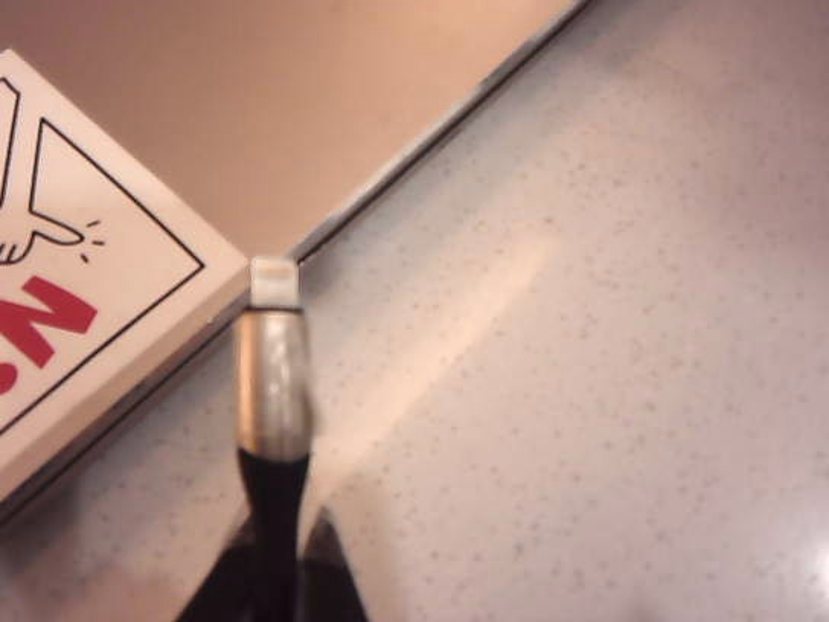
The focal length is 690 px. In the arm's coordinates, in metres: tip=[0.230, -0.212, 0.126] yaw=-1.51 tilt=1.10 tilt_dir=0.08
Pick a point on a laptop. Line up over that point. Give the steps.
Laptop: at (130, 92)
Where the gripper would land: (286, 535)
Gap right in the picture ≈ -0.050 m
Gap up in the picture ≈ 0.107 m
Picture right, in the arm's axes = (cos(yaw), sin(yaw)) = (cos(-1.51), sin(-1.51)) = (0.061, -0.998)
Picture up, in the arm's axes = (-sin(yaw), cos(yaw)) = (0.998, 0.061)
Move = gap right * picture right + gap up * picture up = -0.050 * (0.061, -0.998) + 0.107 * (0.998, 0.061) = (0.104, 0.056) m
Goal = tip + move = (0.230, -0.212) + (0.104, 0.056) = (0.334, -0.156) m
Length of the move = sqrt(0.104^2 + 0.056^2) = 0.118 m
Lined up already (within 0.02 m)? 0.118 >= 0.02, so no
